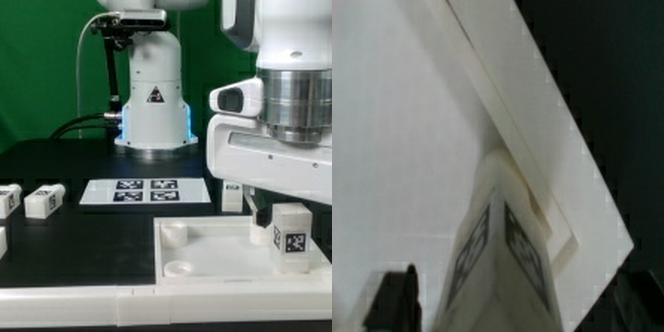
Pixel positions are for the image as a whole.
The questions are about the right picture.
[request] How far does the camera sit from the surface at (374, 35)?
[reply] 12.8 cm
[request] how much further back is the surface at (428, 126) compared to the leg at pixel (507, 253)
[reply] 6.3 cm
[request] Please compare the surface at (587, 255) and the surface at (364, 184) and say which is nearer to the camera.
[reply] the surface at (587, 255)
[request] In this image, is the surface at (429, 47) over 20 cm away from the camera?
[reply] nope
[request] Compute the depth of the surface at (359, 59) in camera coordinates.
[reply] 13.0 cm
